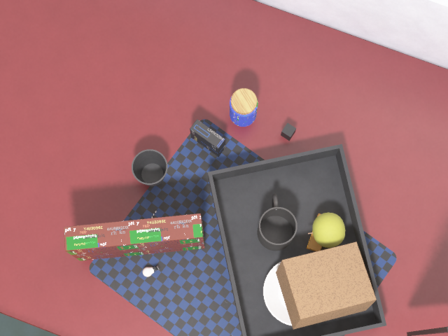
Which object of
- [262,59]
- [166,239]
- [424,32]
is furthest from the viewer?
[262,59]

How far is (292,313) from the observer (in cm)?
191.3

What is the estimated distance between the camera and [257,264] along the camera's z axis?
6.633 feet

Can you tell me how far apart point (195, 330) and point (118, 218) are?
303 millimetres

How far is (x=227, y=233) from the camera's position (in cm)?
203.6

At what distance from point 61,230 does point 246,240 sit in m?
0.413

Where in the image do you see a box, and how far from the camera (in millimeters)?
[207, 138], 1996 millimeters

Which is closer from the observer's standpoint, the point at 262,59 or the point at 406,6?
the point at 406,6

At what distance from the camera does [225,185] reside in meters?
2.058

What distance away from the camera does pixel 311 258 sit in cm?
190.4

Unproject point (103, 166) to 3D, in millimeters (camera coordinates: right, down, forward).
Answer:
(-271, -2, 2070)

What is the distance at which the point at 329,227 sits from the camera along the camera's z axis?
194.4 centimetres

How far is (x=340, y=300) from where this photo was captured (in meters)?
1.875

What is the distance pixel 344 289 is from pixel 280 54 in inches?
22.75

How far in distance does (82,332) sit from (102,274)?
13.3 cm

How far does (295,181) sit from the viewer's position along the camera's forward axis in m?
2.059

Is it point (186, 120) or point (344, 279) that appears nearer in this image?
point (344, 279)

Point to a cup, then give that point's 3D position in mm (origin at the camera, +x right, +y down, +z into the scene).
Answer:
(149,167), at (-168, -1, 2065)

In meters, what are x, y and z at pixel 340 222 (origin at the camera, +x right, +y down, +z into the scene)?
(0.249, 0.117, 1.956)
